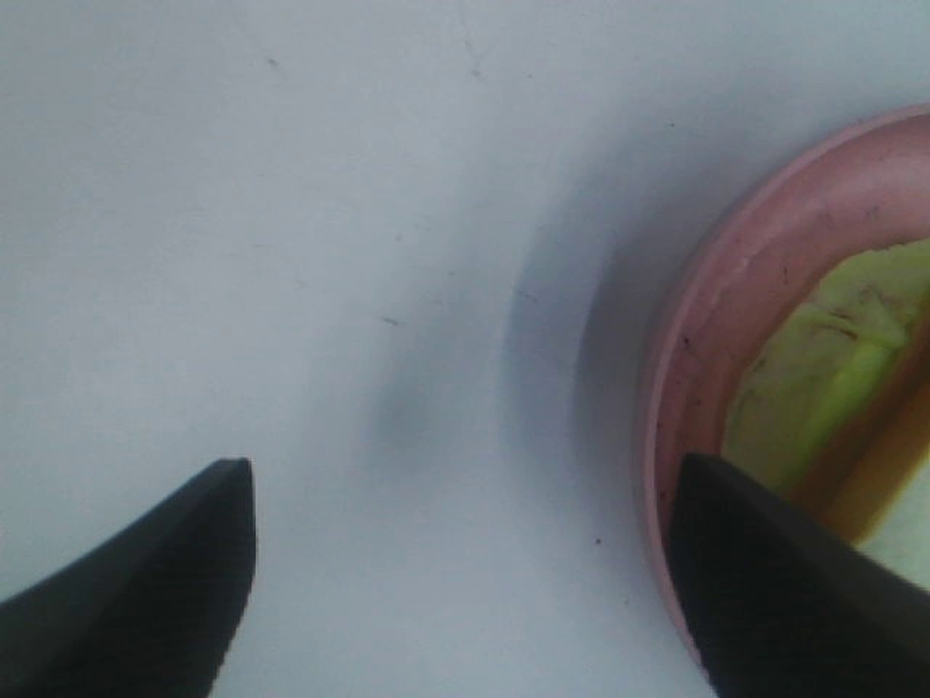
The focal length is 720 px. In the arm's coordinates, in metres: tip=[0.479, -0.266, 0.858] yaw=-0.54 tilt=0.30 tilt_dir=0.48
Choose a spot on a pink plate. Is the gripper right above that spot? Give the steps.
Pink plate: pixel (853, 195)
Spot straight below the gripper: (402, 383)
Gap right in the image ≈ 0.139 m
Gap up in the image ≈ 0.059 m
Image right, in the arm's axes = (cos(yaw), sin(yaw)) = (cos(-0.54), sin(-0.54)) = (0.858, -0.514)
Image up, in the arm's axes = (-sin(yaw), cos(yaw)) = (0.514, 0.858)
Move = gap right × image right + gap up × image up = 0.139 × (0.858, -0.514) + 0.059 × (0.514, 0.858) = (0.150, -0.021) m
Goal = tip + move = (0.479, -0.266) + (0.150, -0.021) = (0.629, -0.287) m
Distance to move = √(0.150² + (-0.021)²) = 0.151 m
Lined up (within 0.02 m)? 0.151 ≥ 0.02, so no
